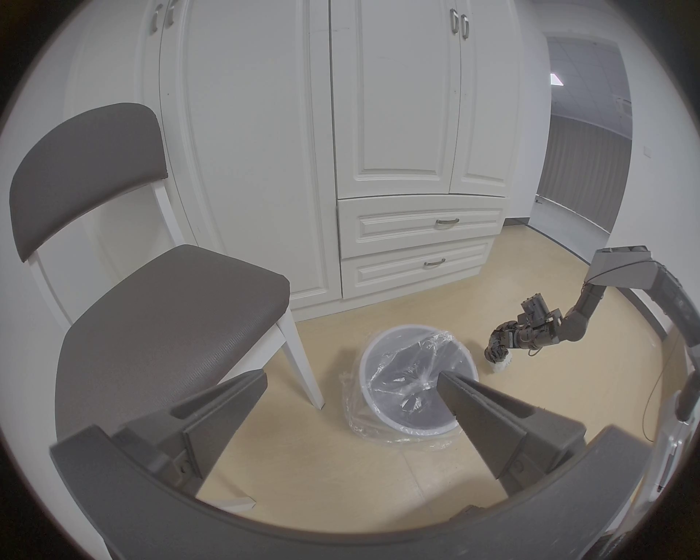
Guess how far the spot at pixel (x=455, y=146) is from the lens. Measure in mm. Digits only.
478
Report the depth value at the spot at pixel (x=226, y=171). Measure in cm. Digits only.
35.5
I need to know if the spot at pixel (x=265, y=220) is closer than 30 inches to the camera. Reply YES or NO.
YES
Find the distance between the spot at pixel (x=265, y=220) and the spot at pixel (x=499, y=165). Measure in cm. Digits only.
88.3
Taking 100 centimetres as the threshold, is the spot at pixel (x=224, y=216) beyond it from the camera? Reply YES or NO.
NO
